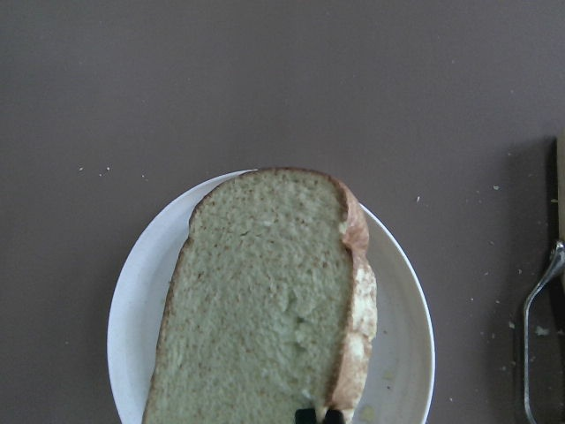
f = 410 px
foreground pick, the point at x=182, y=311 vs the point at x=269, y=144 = the point at x=182, y=311
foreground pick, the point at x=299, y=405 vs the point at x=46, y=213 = the point at x=299, y=405
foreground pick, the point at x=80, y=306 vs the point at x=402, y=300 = the point at x=402, y=300
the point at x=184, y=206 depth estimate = 27 cm
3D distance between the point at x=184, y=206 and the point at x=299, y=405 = 16 cm
